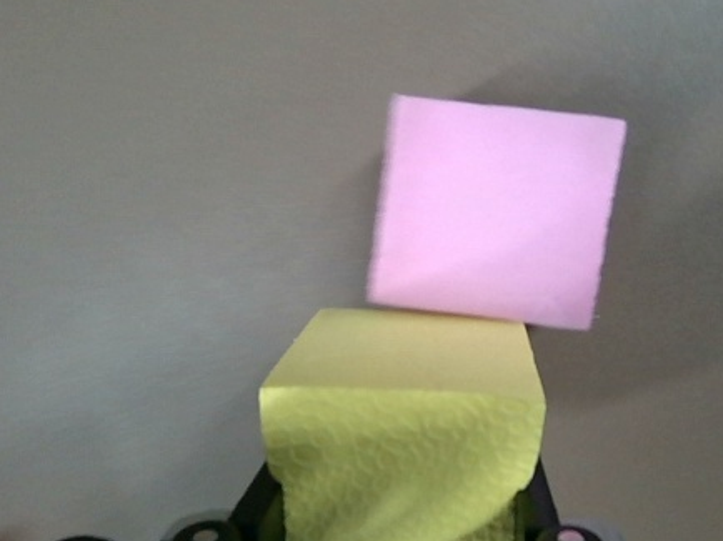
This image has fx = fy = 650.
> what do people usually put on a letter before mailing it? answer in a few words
a postage stamp
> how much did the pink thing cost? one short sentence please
i can't tell its price from a photo.
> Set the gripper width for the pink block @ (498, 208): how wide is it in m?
0.065 m
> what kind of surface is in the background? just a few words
a plain, smooth grey surface
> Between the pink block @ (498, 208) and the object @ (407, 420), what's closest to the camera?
the object @ (407, 420)
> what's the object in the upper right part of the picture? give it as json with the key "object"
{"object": "pink square block"}
